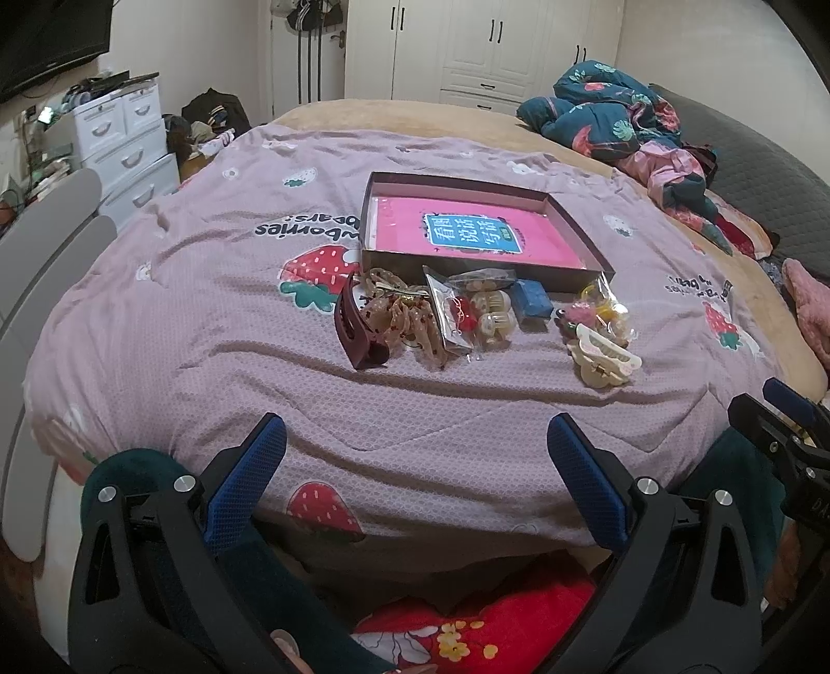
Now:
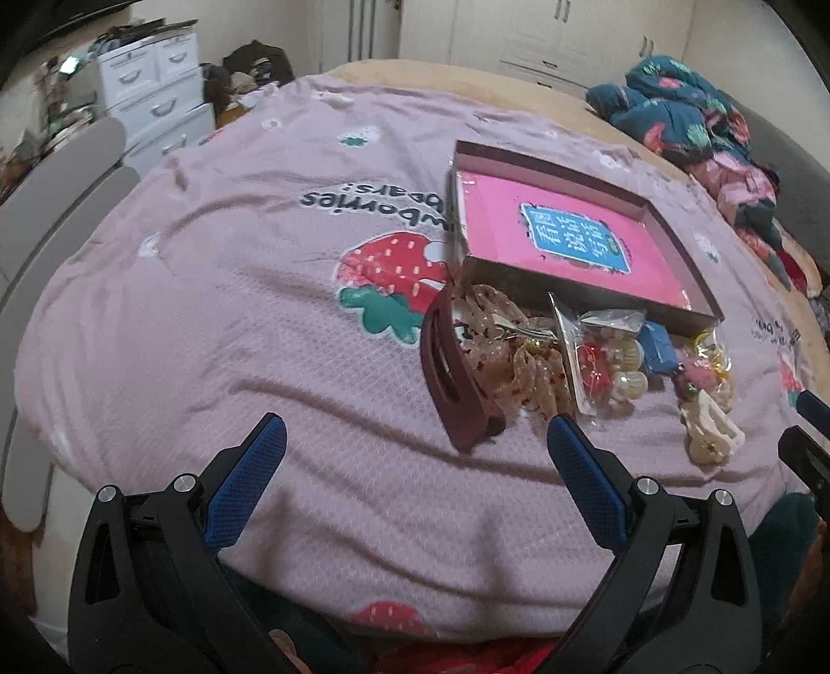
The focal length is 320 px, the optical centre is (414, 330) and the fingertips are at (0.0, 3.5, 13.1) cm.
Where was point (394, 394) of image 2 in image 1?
[315, 341]
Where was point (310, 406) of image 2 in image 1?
[262, 354]
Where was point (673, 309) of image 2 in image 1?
[549, 268]
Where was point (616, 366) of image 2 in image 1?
[483, 310]
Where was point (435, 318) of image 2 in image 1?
[342, 293]
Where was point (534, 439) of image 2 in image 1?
[418, 365]
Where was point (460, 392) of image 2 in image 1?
[355, 332]
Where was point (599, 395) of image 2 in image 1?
[476, 335]
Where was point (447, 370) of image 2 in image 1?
[349, 322]
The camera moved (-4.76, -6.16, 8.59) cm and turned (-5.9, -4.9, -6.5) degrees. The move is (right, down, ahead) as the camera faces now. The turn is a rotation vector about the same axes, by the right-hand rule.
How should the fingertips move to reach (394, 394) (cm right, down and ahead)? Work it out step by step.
In image 1: (315, 341)
Lens distortion: small
Corrected for the turn = (315, 341) rotated by (5.9, 4.9, 6.5) degrees = (345, 299)
Shift in y = 299 - 394 = -95 px
Pixels from centre = 299 - 330 = -31 px
Depth = (focal length * move down - pixels from centre * move ahead) / shift = (320 * (-6.16) - (-31) * 8.59) / (-95) = (-1971.2 - (-266.29)) / (-95) = -1704.91 / (-95) = 17.9 cm
Right of the camera = (x - centre x) * depth / focal length = (394 - 414) * 17.9 / 320 = -1.1 cm
Down from the camera = (y - centre y) * depth / focal length = (394 - 330) * 17.9 / 320 = 3.6 cm
From the fingertips = (right, down, depth) - fingertips = (-1.1, 3.6, 17.9) - (0.0, 3.5, 13.1) = (-1.1, 0.1, 4.8) cm
Between the fingers? no
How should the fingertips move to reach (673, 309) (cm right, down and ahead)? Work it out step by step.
In image 1: (549, 268)
Lens distortion: too large to triangulate
Estimated depth ≈ 21.1 cm
Right of the camera ≈ 22.6 cm
Down from the camera ≈ -1.8 cm
From the fingertips = (right, down, depth) - fingertips = (22.6, -1.8, 21.1) - (0.0, 3.5, 13.1) = (22.6, -5.3, 8.0) cm
Between the fingers? no
